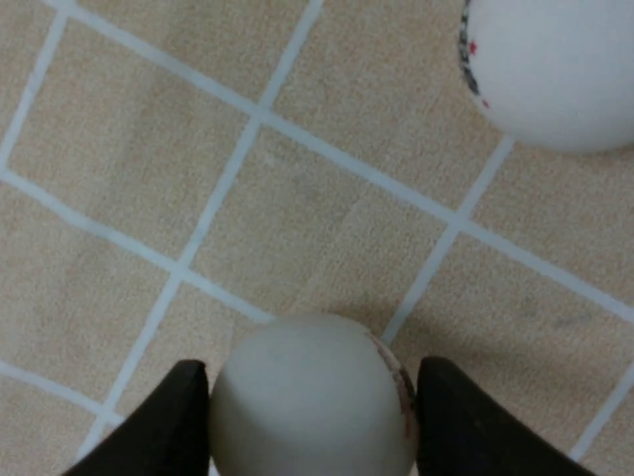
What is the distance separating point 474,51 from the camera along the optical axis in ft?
0.322

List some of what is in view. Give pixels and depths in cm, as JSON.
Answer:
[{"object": "held ball", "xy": [312, 397], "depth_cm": 9.7}]

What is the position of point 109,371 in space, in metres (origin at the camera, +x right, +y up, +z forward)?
(-0.048, -0.031, 0.137)

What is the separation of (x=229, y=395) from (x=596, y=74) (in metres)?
0.076

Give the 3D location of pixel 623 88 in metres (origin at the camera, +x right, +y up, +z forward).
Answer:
(0.045, 0.022, 0.090)

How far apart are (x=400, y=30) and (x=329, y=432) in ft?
0.261

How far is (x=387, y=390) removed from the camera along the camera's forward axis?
10.1 cm

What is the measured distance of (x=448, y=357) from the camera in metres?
0.132

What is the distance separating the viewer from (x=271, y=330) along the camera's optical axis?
0.107m

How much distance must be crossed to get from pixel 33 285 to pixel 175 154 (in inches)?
1.78

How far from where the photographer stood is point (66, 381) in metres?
0.138

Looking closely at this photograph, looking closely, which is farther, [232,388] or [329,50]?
[329,50]

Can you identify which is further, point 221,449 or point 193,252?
point 193,252

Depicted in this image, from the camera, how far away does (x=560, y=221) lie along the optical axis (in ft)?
0.416

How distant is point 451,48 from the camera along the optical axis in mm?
123

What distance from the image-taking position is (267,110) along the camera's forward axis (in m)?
0.127

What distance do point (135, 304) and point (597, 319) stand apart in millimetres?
100
